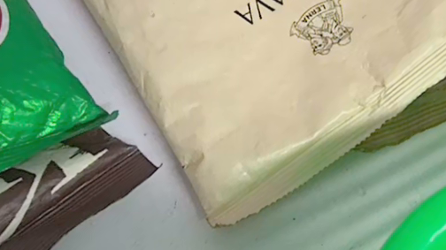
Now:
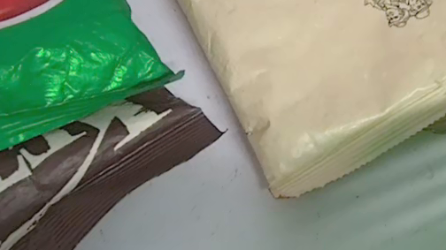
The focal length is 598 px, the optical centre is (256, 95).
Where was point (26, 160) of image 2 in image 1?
out of view
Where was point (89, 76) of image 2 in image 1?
[23, 123]
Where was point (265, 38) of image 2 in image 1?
[197, 73]
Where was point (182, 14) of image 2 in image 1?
[116, 55]
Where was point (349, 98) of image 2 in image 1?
[278, 125]
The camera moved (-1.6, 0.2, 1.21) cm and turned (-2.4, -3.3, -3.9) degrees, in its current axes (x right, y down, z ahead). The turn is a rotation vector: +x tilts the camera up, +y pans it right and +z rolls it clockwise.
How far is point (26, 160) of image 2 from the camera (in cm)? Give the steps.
In image 1: out of view, so can't triangulate
Depth by eye ~ 23.5 cm
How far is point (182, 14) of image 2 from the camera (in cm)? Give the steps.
In image 1: (116, 55)
Lens distortion: small, but non-square pixels can throw off triangulation
Depth by eye ~ 30.1 cm
